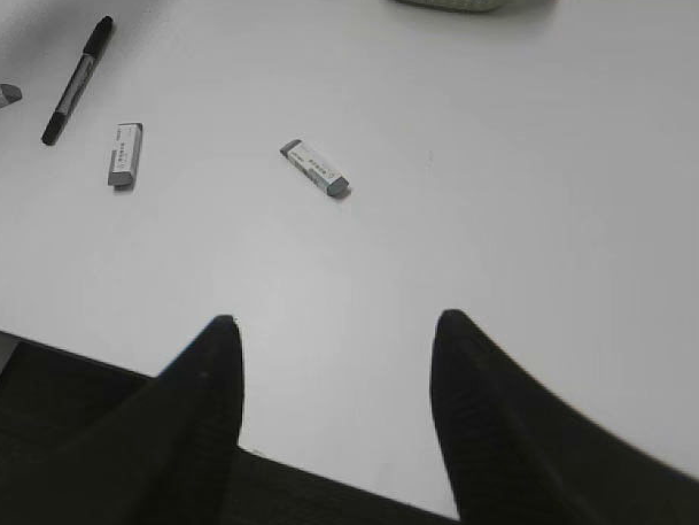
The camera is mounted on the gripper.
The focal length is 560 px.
Comparing the spot at pixel column 340, row 510 and the spot at pixel column 543, row 327, the smaller distance from the camera belongs to the spot at pixel column 543, row 327.
The Euclidean distance from the spot at pixel column 538, row 489 to the spot at pixel column 265, row 463 measures 305 mm.
A string stretched from the spot at pixel column 305, row 71 to the spot at pixel column 340, row 510 would measure 773 mm.
Comparing the spot at pixel column 538, row 489 and the spot at pixel column 305, row 71, the smaller distance from the camera belongs to the spot at pixel column 538, row 489.
